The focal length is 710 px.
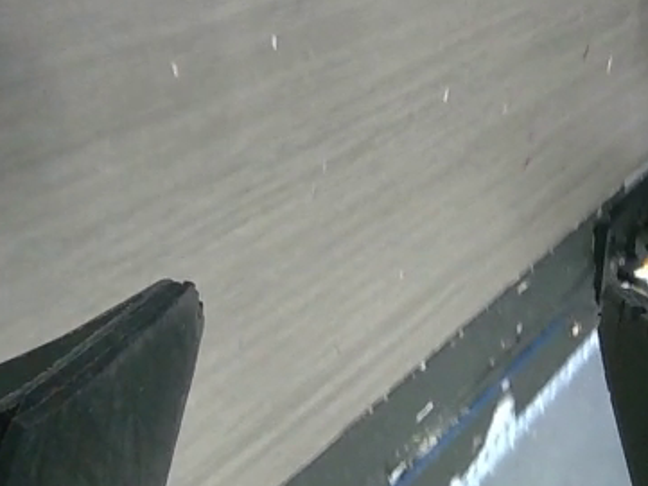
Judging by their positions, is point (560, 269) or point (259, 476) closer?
point (259, 476)

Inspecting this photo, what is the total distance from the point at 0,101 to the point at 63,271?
47mm

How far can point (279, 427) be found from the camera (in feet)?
0.898

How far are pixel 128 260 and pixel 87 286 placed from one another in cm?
1.3

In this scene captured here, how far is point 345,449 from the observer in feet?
1.021

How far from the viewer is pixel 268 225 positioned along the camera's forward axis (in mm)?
234

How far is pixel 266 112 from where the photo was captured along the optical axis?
0.218 meters

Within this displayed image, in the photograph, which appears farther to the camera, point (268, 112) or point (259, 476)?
point (259, 476)

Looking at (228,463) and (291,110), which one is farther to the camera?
(228,463)

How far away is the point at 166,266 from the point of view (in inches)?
8.33

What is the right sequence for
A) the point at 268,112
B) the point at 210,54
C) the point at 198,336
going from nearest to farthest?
the point at 198,336 < the point at 210,54 < the point at 268,112

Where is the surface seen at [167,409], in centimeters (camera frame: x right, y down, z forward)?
(-2.8, 3.0, 13.3)

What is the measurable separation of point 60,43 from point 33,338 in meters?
0.074

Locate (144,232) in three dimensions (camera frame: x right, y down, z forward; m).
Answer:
(-0.049, -0.003, 0.202)

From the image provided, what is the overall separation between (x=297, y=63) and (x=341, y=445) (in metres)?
0.169

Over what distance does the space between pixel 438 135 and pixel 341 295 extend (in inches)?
3.01

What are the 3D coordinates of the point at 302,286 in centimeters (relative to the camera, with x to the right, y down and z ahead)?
(-0.7, 1.5, 25.7)

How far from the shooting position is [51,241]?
18.4 cm

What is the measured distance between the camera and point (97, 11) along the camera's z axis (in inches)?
6.75

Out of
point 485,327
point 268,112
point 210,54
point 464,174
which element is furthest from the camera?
point 485,327

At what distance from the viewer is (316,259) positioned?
257 mm

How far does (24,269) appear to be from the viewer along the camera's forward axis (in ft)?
0.596

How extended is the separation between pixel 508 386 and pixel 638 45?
8.70 inches
